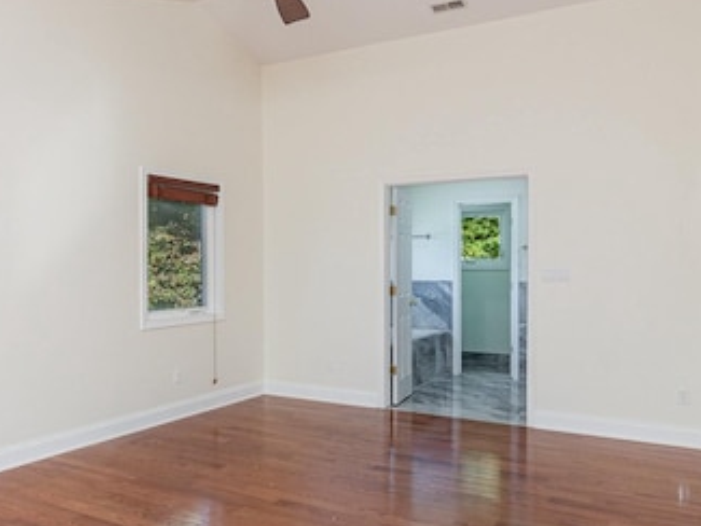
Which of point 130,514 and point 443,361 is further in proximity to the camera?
point 443,361

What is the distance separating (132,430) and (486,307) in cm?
547

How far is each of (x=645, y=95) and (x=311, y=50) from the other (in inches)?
113

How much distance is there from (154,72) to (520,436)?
404 cm

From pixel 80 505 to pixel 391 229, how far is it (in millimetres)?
3604

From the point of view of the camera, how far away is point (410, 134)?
19.4ft

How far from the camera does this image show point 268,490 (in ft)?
12.6

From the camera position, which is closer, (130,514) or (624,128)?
(130,514)

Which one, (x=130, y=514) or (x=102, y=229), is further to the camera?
(x=102, y=229)

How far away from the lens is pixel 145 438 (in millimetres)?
4858

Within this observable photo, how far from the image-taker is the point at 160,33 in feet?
17.6

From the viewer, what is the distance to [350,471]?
4.23 metres

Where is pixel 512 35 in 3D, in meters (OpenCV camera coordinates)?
(1.26, -1.80, 5.50)

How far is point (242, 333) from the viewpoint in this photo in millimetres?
6290

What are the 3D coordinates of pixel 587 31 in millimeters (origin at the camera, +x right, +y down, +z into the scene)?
(1754, -1730, 5231)

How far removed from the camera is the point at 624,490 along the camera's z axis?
397 cm

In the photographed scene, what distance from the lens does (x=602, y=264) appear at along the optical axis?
5198mm

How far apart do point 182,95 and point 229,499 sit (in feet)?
11.2

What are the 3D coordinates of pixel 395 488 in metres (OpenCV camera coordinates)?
(0.26, 1.33, 3.93)

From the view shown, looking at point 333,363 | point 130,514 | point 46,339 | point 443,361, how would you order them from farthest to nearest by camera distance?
point 443,361, point 333,363, point 46,339, point 130,514

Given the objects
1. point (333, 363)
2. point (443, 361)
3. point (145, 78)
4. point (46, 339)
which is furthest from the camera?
point (443, 361)

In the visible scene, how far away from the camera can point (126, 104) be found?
16.5 ft

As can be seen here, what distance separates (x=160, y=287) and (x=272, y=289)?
4.53 ft
